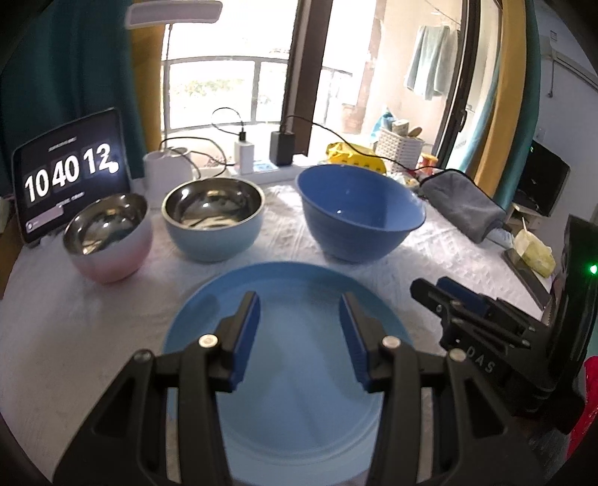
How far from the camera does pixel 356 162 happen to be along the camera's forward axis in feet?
1.51

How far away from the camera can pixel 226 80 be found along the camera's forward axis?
148.5 cm

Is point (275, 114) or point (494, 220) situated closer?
point (494, 220)

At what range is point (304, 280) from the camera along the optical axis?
0.23 m

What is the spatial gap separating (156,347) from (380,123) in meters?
0.65

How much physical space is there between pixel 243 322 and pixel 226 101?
203.0 cm

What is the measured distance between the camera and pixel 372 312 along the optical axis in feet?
0.65

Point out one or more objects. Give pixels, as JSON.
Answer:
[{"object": "overexposed balcony window", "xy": [224, 75]}]

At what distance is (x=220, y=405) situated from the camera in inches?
5.30

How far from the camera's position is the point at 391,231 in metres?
0.21

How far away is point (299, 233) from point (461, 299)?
0.23m

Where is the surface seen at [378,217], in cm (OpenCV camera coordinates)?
(12.4, -3.6, 33.4)

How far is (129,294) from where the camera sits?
0.20 metres

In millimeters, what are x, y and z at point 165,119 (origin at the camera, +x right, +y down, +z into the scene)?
(-1074, -989, 1449)

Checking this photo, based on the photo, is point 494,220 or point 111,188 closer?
point 111,188

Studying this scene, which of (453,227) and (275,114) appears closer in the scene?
(453,227)

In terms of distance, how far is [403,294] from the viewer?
0.843 feet

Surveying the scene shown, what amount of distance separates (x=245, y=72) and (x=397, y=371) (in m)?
2.10
